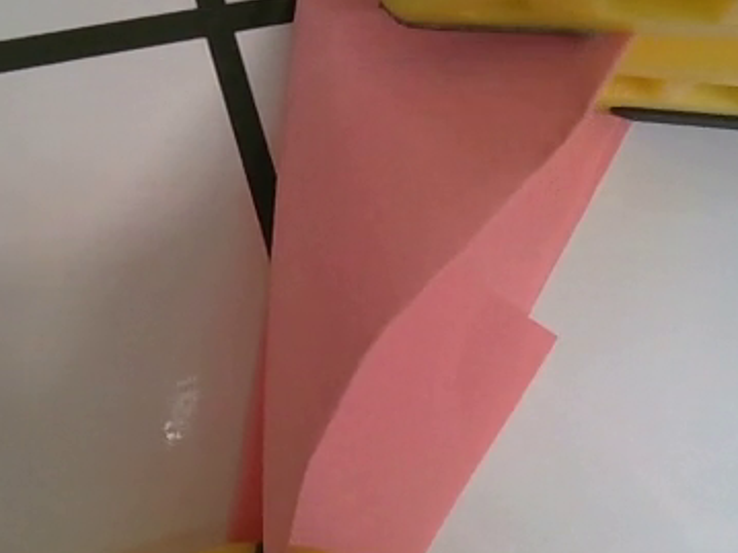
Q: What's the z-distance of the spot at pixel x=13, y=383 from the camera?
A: 3 inches from the camera.
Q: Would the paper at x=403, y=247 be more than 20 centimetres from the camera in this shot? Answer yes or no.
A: no
